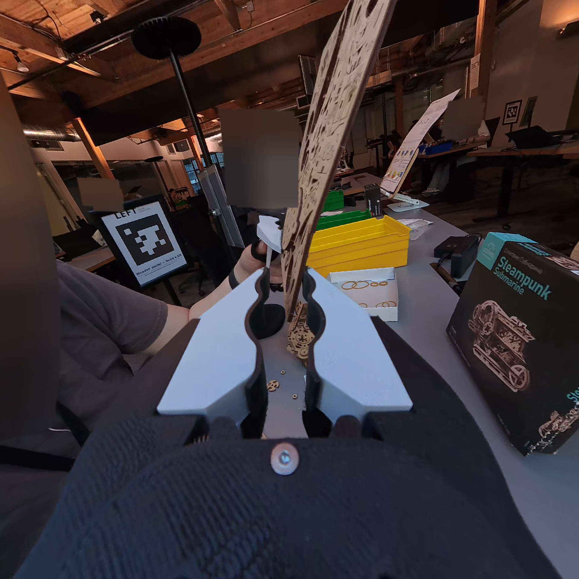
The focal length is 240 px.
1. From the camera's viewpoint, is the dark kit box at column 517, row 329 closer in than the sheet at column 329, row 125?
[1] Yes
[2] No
[2] No
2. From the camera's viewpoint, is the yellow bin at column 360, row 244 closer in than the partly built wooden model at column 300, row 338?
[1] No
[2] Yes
[1] No
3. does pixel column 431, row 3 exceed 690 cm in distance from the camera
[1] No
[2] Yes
[1] No
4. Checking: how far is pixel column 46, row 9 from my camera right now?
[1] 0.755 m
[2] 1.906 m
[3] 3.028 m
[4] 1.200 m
[3] 3.028 m
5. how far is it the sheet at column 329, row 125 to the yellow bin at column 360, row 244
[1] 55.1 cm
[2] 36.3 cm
[1] 55.1 cm
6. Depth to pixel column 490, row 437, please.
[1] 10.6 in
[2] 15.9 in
[1] 10.6 in
